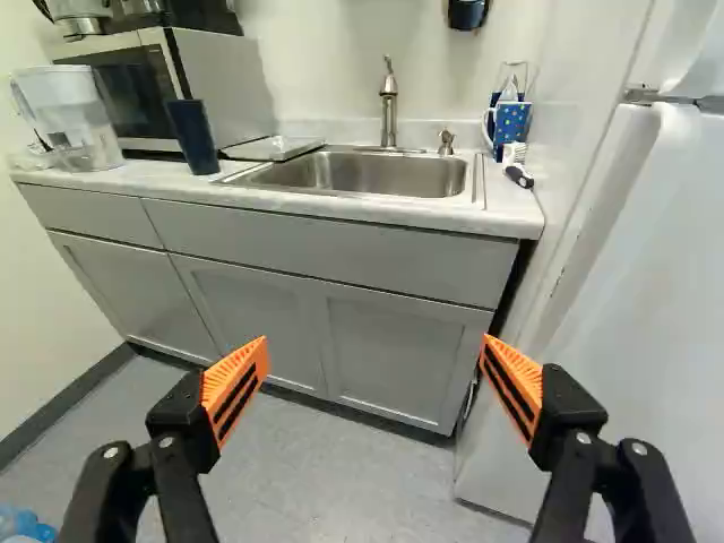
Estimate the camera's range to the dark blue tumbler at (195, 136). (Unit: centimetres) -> approximately 64.8 cm
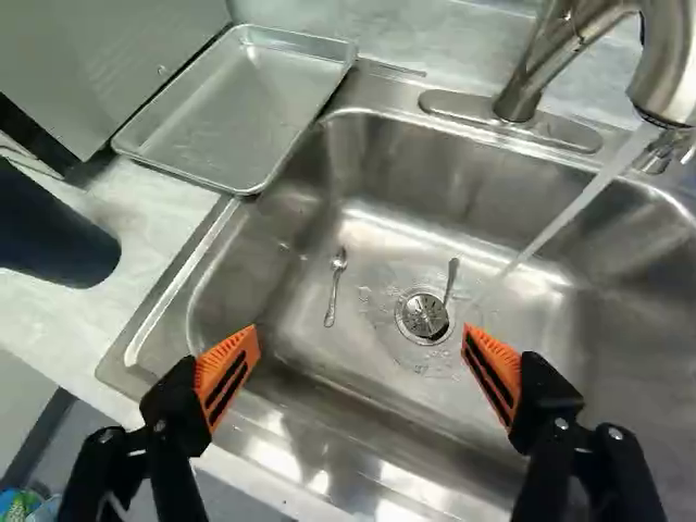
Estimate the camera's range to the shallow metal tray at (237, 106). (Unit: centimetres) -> approximately 39.6 cm
